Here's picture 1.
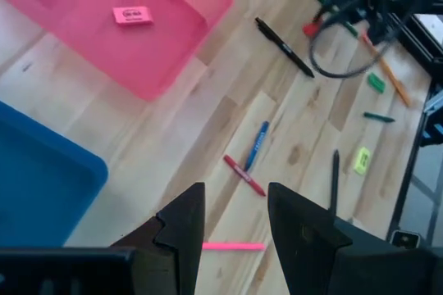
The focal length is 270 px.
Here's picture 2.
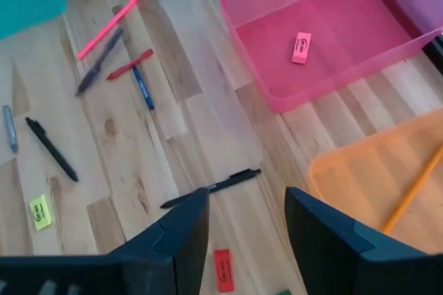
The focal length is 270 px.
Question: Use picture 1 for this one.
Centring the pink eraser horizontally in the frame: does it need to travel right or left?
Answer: Right.

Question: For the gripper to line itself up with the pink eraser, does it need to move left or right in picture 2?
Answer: Right.

